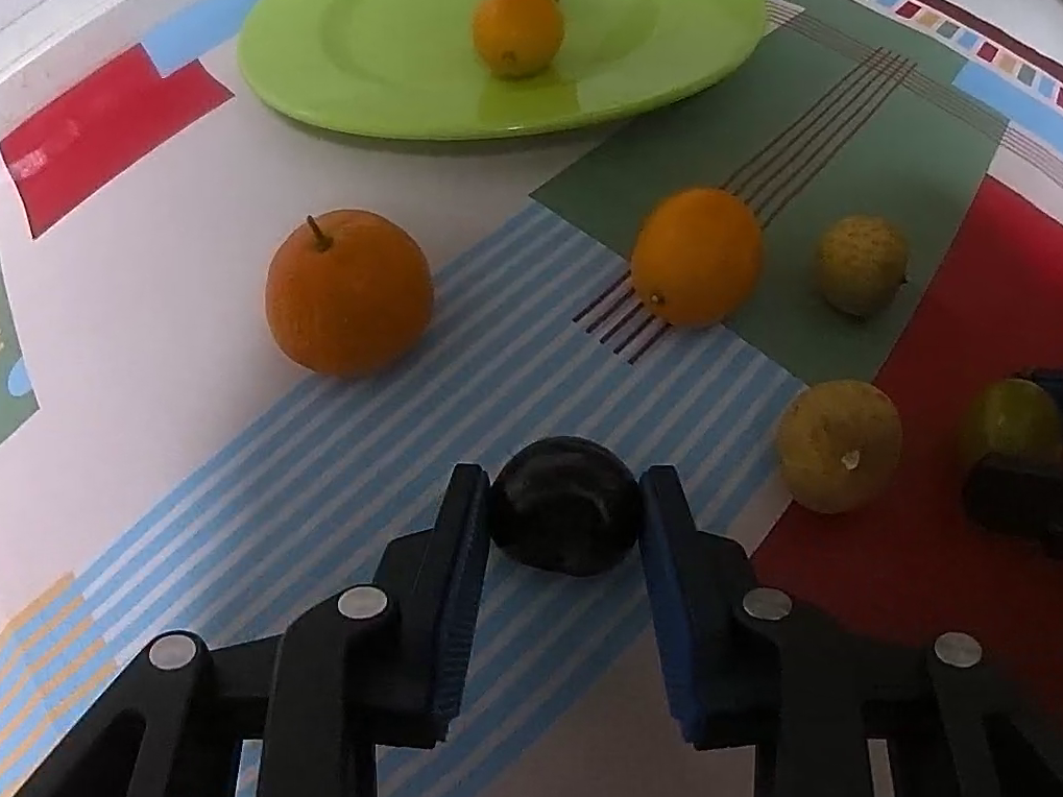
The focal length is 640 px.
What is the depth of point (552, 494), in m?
0.109
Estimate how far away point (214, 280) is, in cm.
17.0
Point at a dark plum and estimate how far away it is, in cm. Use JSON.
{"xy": [566, 518], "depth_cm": 10.8}
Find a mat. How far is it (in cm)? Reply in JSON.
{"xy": [175, 553], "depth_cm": 12.3}
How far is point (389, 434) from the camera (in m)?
0.142
